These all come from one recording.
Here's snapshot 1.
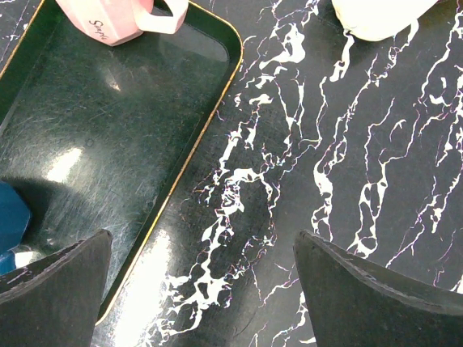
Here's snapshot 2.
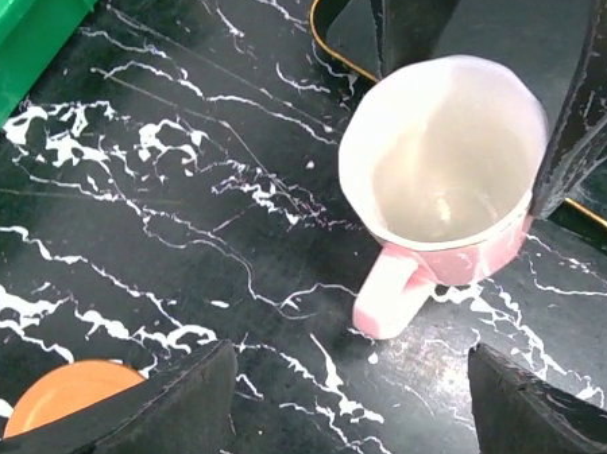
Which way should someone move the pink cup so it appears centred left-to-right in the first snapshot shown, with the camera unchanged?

right

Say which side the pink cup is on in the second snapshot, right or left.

right

